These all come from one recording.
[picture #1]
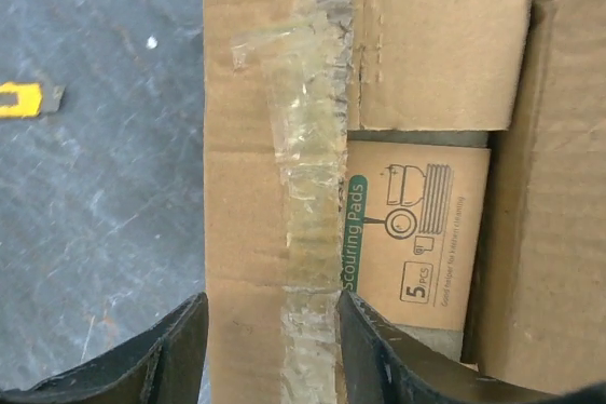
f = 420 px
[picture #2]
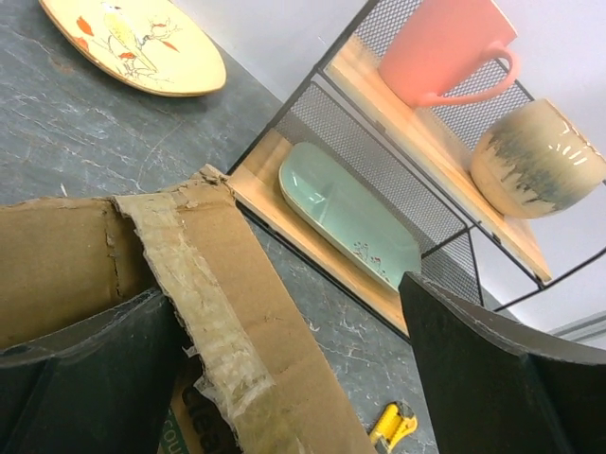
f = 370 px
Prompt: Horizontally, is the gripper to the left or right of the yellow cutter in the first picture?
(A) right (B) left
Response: A

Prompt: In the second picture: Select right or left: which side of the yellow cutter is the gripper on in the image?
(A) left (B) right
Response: A

